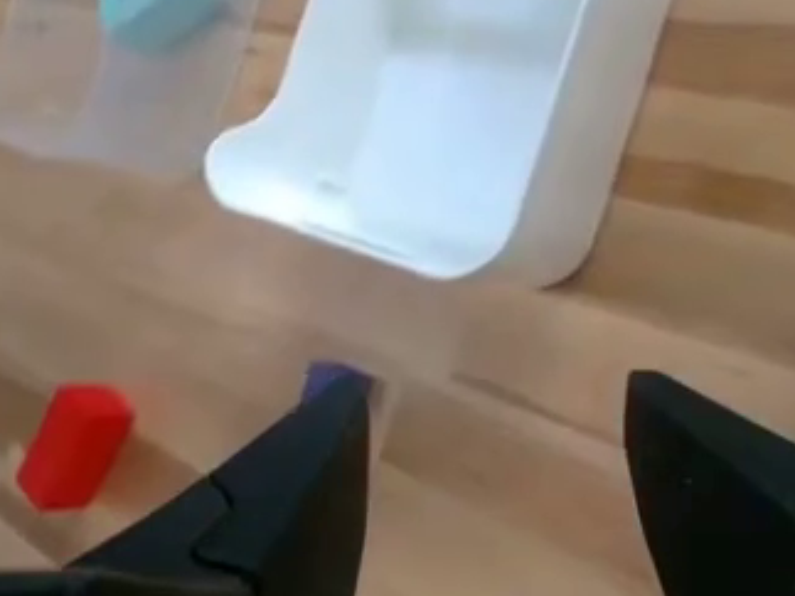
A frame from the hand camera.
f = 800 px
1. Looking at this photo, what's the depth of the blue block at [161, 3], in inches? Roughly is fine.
Roughly 16 inches.
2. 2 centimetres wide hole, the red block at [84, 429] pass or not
no
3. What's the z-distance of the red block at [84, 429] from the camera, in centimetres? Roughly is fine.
Its depth is about 40 centimetres.
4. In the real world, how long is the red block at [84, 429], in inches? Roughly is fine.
Somewhere around 3 inches.
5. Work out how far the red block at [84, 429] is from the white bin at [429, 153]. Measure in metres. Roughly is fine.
About 0.23 metres apart.
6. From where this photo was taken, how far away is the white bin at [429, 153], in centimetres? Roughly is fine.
Roughly 35 centimetres.
